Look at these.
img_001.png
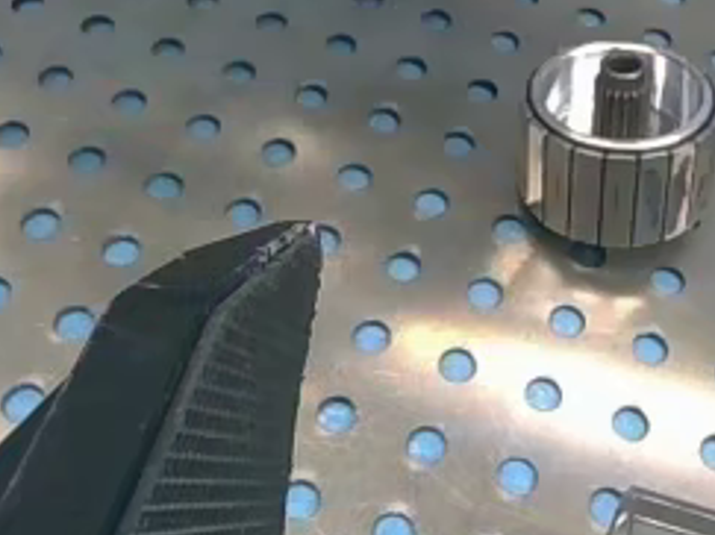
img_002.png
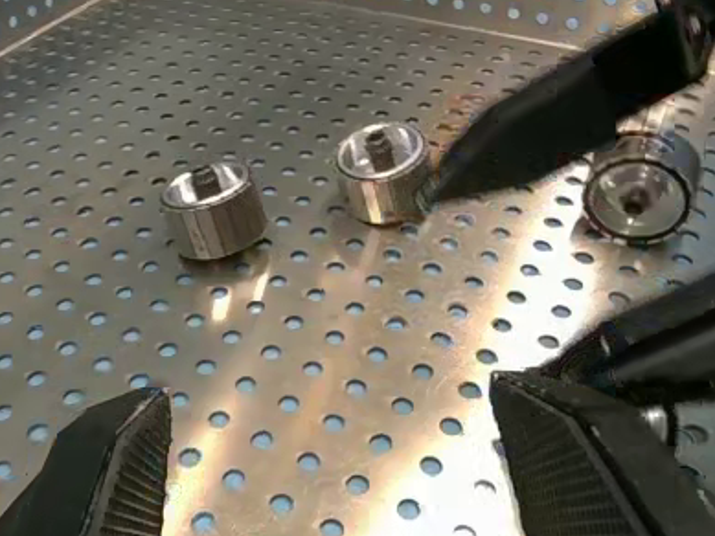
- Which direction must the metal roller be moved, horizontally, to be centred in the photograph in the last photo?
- Right.
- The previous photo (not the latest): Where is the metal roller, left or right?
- Right.
